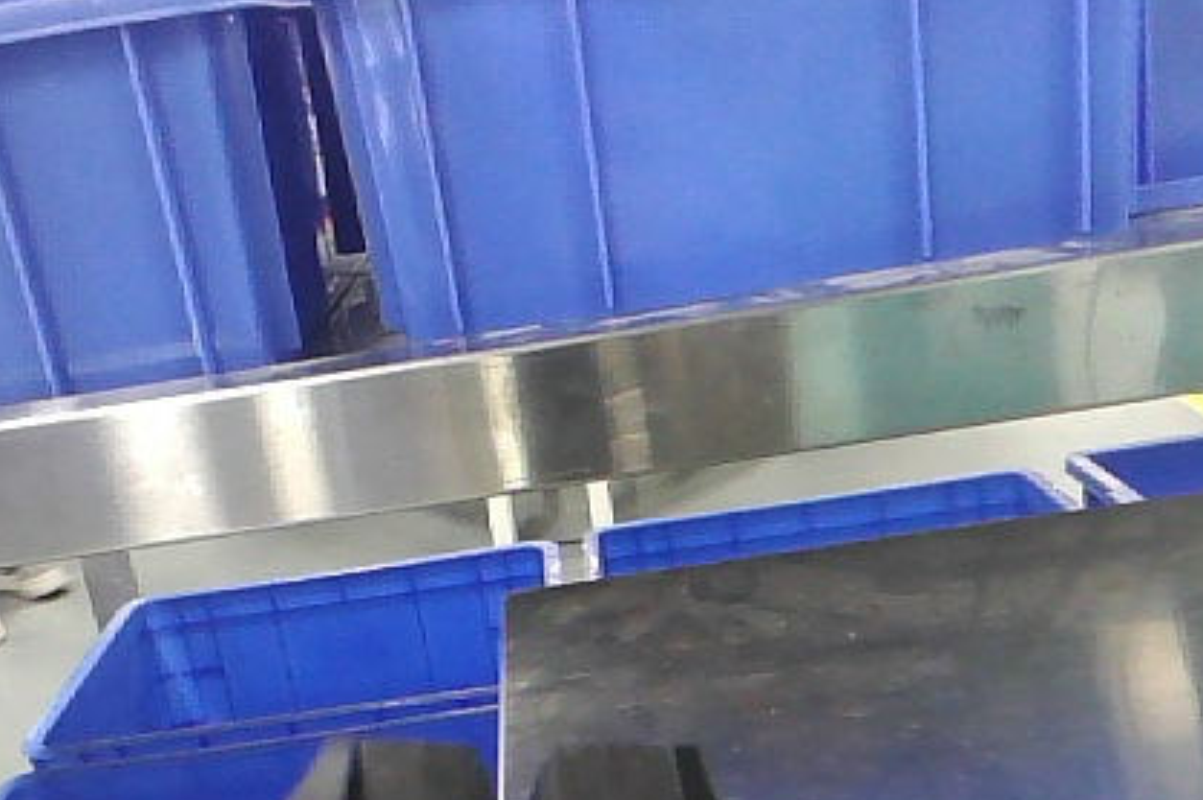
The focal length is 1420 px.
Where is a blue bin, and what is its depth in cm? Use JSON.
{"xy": [674, 99], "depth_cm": 58.4}
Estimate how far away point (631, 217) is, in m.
0.600
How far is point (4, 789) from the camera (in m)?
1.056
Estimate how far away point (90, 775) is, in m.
1.065
